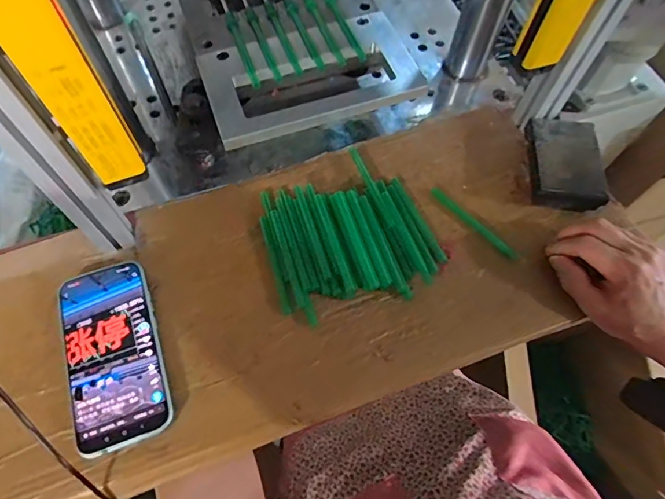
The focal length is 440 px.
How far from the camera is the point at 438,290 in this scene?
1.346 feet

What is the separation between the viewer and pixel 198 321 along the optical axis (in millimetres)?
390

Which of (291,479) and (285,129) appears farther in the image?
(291,479)

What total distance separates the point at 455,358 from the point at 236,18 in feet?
1.424

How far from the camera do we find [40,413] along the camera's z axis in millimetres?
351

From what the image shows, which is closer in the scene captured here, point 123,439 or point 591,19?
point 123,439

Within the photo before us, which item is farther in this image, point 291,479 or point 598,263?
point 291,479

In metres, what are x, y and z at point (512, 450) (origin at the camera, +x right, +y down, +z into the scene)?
(0.216, 0.242, 0.535)

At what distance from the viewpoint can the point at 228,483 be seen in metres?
0.545

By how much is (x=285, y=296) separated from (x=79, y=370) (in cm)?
18.4

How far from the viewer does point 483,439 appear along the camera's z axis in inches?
21.75

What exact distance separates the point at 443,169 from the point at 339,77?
17.9 centimetres

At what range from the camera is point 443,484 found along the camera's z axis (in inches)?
19.33

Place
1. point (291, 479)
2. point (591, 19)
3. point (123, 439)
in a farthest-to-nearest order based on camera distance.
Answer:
point (291, 479) > point (591, 19) > point (123, 439)

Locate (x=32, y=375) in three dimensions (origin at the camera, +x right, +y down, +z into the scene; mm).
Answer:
(-259, 109, 364)

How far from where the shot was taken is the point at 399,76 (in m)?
0.461

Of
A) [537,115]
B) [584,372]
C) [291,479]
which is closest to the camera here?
[537,115]

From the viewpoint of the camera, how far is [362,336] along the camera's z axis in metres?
0.392

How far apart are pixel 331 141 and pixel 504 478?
426 mm

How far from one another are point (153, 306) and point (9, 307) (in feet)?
0.424

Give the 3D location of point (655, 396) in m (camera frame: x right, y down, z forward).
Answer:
(0.288, 0.132, 0.402)

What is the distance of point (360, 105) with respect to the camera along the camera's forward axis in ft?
1.487

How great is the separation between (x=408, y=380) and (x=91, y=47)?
39.1 centimetres
